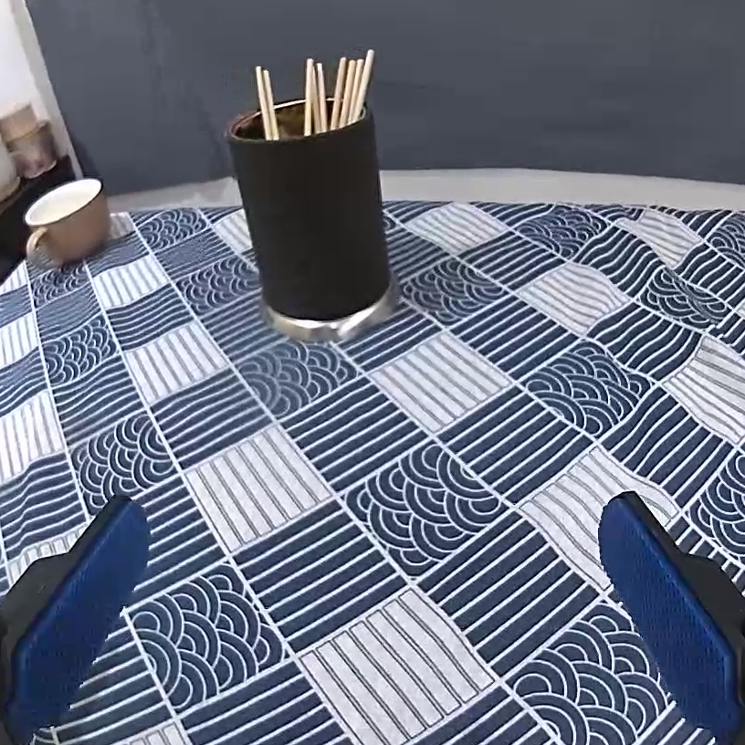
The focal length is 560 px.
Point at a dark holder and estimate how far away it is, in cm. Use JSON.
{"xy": [309, 194], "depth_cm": 36.9}
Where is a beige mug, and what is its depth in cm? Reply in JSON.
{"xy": [66, 219], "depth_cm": 54.1}
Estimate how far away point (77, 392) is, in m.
0.43
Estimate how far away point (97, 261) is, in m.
0.58
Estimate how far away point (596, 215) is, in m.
0.52
